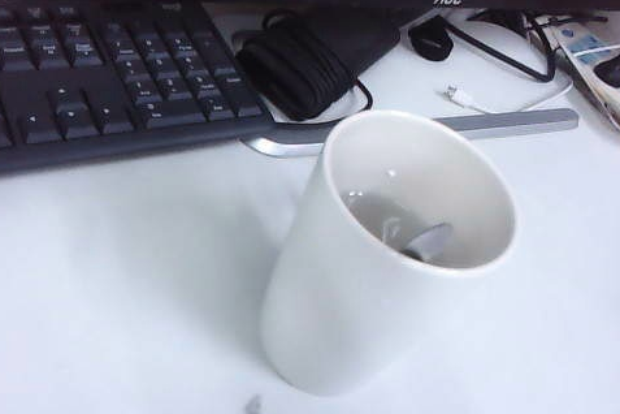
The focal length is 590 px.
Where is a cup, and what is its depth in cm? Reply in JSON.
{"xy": [347, 302], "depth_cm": 22.0}
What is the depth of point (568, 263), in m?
0.413
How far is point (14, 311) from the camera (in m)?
0.270
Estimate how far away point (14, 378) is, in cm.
25.2
